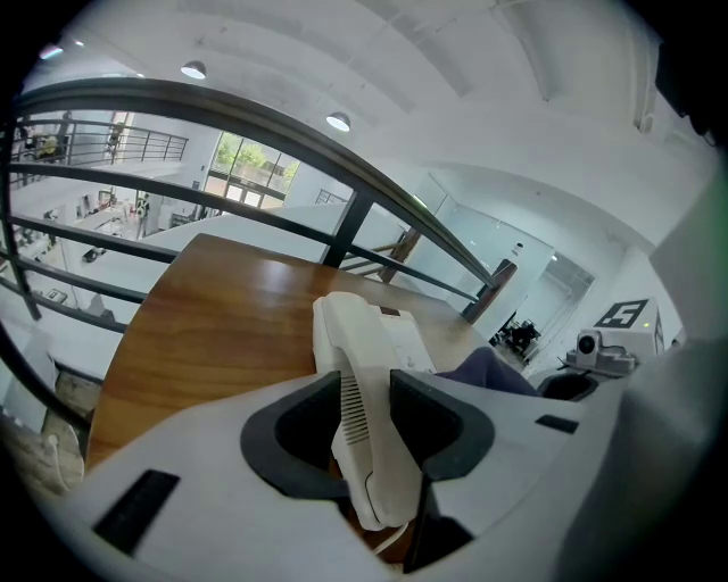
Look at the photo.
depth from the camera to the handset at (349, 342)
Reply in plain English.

Estimated at 5.2 in.

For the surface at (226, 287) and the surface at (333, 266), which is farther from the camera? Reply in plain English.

The more distant is the surface at (333, 266).

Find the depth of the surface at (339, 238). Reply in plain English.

Depth: 19.8 in.

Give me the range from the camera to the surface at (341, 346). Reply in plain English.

Depth: 5.4 in.

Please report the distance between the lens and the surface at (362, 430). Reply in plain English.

It's 4.6 in away.

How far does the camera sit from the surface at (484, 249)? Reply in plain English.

Roughly 159.4 in.

